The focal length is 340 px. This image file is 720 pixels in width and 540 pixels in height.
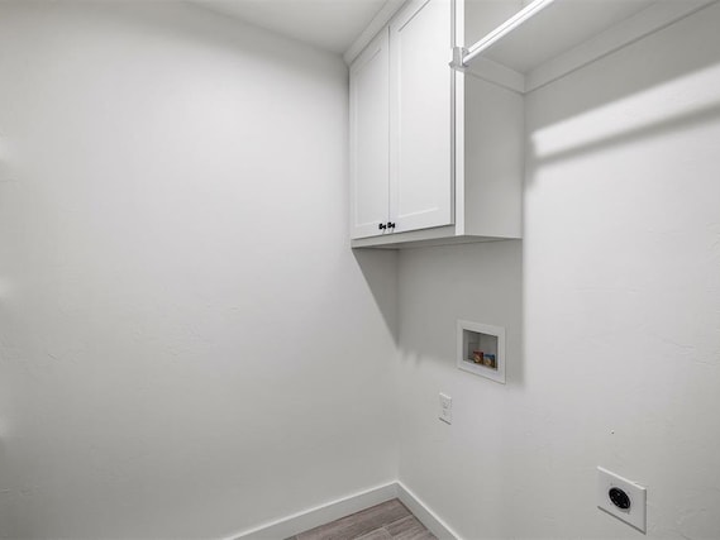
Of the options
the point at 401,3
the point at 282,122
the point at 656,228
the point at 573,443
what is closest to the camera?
the point at 656,228

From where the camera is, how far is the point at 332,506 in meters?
1.67

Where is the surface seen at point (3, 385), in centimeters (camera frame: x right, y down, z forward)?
(-121, 39, 114)

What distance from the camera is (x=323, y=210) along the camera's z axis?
1672 mm

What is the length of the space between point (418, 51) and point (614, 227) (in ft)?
2.93

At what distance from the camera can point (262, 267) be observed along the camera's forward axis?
1.53 metres

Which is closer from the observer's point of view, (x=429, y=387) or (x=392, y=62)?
(x=392, y=62)

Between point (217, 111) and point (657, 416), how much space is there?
1.84 meters

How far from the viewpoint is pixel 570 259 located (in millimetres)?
1075

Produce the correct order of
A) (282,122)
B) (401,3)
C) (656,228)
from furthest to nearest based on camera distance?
(282,122), (401,3), (656,228)

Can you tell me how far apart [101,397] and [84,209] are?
702mm

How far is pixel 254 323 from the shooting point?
1.52 meters

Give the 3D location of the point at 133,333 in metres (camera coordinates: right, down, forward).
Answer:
(-0.88, 0.24, 1.31)

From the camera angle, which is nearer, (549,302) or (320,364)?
(549,302)

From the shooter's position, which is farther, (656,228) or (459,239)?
(459,239)

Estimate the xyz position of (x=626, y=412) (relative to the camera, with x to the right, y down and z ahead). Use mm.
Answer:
(753, 403, 942)

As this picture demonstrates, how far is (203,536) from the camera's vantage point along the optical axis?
4.66ft

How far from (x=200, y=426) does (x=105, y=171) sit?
108cm

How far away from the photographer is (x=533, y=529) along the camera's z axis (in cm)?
120

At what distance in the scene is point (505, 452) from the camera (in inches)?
51.0

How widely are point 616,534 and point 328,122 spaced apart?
189 cm

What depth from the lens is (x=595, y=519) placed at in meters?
1.02

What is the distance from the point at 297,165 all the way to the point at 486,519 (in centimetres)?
173
